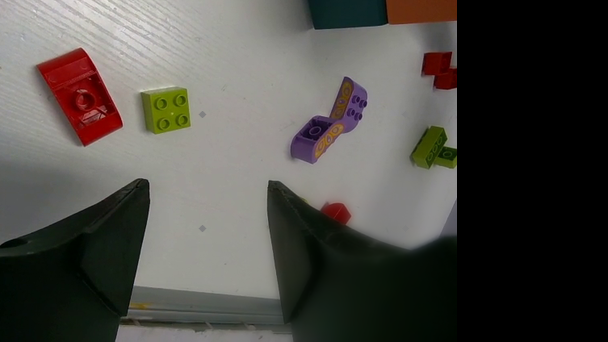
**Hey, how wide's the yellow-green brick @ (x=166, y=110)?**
~3.4 centimeters.

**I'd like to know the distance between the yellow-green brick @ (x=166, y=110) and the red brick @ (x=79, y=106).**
~6.4 centimeters.

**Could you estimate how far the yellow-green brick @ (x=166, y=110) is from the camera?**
~24.7 centimeters.

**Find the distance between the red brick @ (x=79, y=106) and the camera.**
~21.2 centimeters.

